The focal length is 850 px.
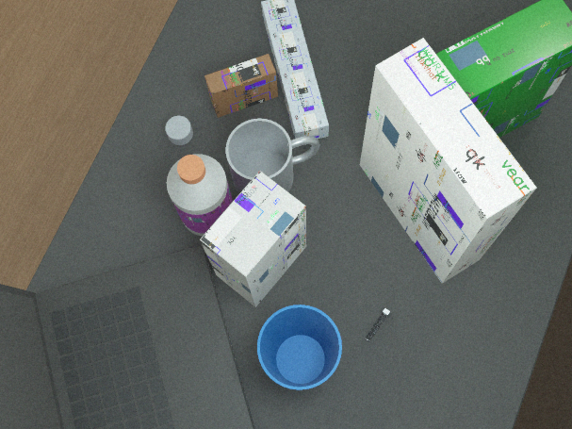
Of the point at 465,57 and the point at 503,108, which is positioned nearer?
the point at 465,57

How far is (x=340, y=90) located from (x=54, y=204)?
1.137 metres

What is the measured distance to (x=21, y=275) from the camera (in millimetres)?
2011

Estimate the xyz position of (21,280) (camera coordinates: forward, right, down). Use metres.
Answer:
(2.008, -0.624, 0.155)

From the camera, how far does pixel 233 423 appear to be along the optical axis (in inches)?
39.13

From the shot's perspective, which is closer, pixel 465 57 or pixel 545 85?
pixel 465 57

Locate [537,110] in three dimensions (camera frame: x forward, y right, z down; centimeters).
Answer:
(107.5, 31.7, -13.1)

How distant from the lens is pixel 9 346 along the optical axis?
0.946 m

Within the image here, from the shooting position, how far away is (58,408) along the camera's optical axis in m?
1.002

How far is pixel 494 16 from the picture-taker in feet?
3.779

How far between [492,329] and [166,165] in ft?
1.499

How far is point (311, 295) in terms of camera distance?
1047 mm

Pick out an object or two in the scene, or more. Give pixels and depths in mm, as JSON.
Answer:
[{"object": "cylinder", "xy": [179, 130], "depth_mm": 1092}, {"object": "bolt", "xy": [378, 323], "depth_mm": 1026}, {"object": "bottle", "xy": [199, 191], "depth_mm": 950}, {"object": "box", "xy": [517, 62], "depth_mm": 897}]

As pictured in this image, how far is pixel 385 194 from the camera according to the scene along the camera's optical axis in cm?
105.7

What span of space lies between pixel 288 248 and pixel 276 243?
75 mm

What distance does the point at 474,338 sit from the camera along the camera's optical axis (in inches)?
40.44

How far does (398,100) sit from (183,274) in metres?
0.372
